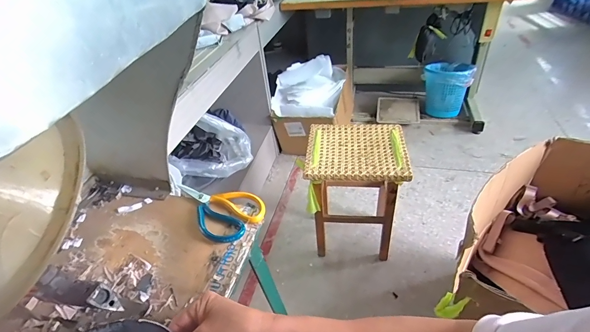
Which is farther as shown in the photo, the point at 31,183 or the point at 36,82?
the point at 31,183

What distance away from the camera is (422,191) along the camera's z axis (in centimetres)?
162.7

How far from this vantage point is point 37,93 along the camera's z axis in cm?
15.8

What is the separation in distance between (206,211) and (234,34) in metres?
1.071

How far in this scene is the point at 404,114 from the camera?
207.6cm

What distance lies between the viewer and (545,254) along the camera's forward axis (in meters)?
0.836

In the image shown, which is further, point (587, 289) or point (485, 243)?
point (485, 243)

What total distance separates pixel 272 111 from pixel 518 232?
1242mm

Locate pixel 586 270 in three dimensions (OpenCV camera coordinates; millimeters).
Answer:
(681, 243, 756)

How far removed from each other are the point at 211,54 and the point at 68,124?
1043 mm

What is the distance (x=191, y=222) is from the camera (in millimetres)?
532

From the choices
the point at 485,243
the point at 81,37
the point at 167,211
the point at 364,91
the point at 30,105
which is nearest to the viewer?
the point at 30,105

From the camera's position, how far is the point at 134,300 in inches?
17.08

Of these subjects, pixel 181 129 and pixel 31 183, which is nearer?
pixel 31 183

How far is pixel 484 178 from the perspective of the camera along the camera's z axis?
64.99 inches

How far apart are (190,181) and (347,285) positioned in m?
0.754

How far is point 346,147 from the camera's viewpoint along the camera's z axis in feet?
3.822

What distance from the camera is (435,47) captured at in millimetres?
1654

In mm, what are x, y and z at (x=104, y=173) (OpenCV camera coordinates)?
(-365, 13, 622)

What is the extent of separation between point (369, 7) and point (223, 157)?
1091 millimetres

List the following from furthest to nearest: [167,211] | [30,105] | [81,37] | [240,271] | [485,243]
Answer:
[485,243] > [167,211] > [240,271] > [81,37] > [30,105]

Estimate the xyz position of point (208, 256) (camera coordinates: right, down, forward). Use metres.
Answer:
(-0.128, 0.135, 0.480)

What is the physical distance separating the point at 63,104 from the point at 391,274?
132.1 cm
